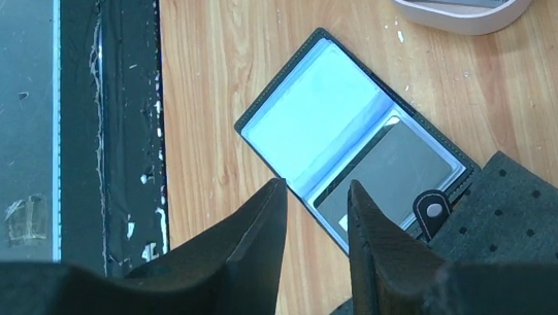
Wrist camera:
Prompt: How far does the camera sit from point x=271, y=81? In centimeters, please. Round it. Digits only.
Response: 34

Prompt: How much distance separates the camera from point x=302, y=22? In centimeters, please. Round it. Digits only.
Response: 34

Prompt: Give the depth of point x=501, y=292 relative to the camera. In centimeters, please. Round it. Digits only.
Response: 3

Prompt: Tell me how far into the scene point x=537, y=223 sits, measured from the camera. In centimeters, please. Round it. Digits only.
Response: 24

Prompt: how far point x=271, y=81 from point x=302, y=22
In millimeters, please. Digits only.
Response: 53

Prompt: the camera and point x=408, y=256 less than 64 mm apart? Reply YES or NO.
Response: NO.

